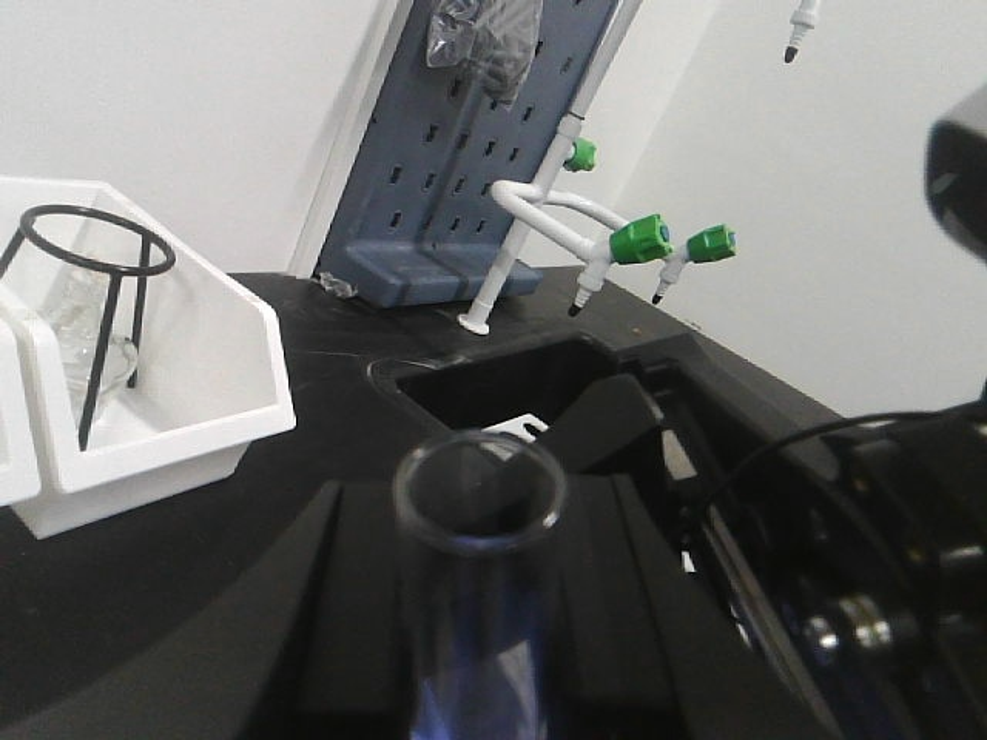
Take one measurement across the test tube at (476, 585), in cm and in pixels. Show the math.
Actual size ≈ 1.7 cm
Edges: (403, 585), (557, 585)
Size in pixels = 557 - 403 = 154 px
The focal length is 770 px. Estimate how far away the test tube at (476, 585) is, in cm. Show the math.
Distance from the camera = focal length · actual size / size in pixels = 770 · 1.7 / 154 = 8.5 cm
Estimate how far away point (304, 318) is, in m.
0.78
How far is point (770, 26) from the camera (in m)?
1.35
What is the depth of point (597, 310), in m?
1.30
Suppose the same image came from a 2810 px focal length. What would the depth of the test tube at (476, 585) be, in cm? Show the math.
Distance from the camera = focal length · actual size / size in pixels = 2810 · 1.7 / 154 = 31.0 cm
